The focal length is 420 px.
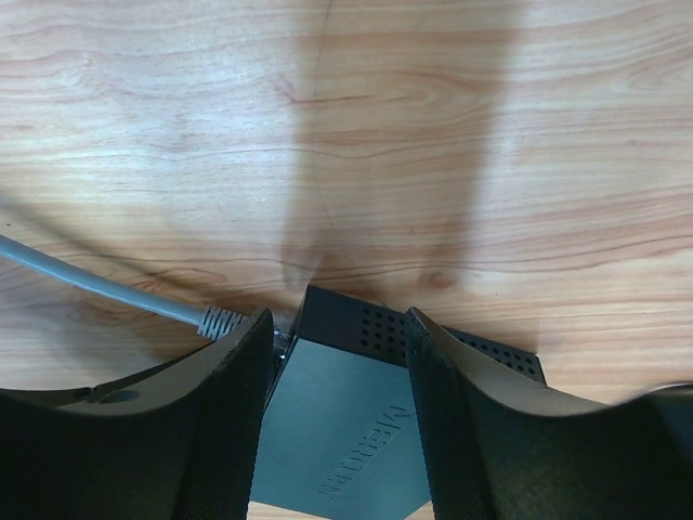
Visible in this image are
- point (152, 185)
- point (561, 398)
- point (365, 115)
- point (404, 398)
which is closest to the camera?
point (561, 398)

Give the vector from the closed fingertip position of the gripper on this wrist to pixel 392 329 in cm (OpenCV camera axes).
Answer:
(2.0, 0.6, 0.6)

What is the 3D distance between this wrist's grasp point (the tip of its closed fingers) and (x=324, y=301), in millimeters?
8

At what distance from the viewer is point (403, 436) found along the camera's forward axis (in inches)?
6.86

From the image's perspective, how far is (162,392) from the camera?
7.4cm

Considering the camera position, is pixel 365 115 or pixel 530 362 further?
pixel 530 362

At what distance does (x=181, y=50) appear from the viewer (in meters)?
0.11

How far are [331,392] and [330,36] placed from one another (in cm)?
11.9

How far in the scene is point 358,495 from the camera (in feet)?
0.70

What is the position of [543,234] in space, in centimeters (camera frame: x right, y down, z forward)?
(6.5, -0.8, 13.4)

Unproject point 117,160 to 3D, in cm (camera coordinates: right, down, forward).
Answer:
(-7.0, -3.0, 13.0)

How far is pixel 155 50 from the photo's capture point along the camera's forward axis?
0.353ft

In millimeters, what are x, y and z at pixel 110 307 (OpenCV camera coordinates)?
(-99, 21, 178)

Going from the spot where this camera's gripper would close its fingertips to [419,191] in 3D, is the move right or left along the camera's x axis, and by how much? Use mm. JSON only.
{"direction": "right", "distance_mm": 25}

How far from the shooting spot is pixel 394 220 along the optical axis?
13.6 centimetres

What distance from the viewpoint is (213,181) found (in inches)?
5.20

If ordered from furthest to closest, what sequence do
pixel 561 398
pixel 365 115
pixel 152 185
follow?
pixel 152 185 → pixel 365 115 → pixel 561 398

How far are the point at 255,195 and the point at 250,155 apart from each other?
0.01m

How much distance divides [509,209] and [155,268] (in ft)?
0.42

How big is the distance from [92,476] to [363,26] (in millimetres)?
102

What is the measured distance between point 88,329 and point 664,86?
0.23 metres

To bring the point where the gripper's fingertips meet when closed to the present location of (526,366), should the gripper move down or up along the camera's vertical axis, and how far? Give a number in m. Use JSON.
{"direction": "down", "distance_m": 0.022}

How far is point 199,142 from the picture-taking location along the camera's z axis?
4.87 inches

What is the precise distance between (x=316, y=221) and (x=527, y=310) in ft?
0.28

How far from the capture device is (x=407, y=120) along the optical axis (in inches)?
4.48

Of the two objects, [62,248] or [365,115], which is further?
[62,248]

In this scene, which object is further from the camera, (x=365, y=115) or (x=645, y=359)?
(x=645, y=359)
